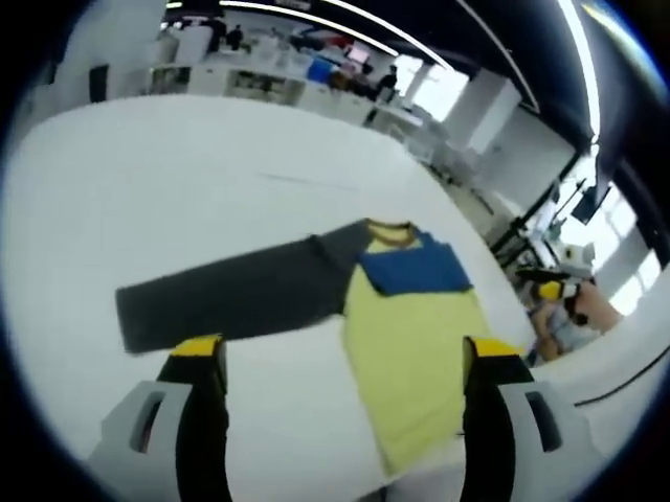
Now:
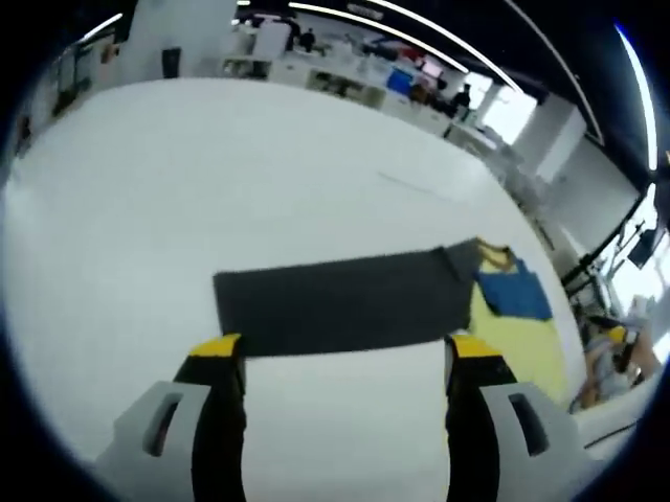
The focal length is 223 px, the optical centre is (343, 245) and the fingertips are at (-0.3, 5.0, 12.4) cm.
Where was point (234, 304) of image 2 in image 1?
[131, 314]
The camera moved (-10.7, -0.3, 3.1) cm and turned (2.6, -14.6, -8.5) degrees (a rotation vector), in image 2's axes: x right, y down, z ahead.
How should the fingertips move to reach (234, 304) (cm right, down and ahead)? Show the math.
Match in image 1: (131, 314)
Lens distortion: too large to triangulate
Depth ≈ 18.8 cm
Right of the camera ≈ -10.4 cm
Down from the camera ≈ 5.6 cm
Offset = (right, down, depth) − fingertips = (-10.4, 5.6, 18.8) − (-0.3, 5.0, 12.4) = (-10.1, 0.6, 6.4) cm
Between the fingers? no
